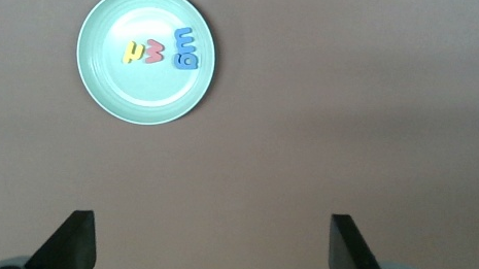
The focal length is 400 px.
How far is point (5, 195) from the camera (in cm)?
63.6
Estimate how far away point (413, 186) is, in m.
0.61
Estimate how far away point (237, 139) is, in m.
0.61
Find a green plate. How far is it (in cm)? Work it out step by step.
Location: (146, 44)
Endpoints: (77, 55), (214, 55)
Size in pixels = 214 - 77 = 137 px
Physical size ≈ 19.9 cm
Depth = focal length · physical size / size in pixels = 400 · 19.9 / 137 = 58.1 cm
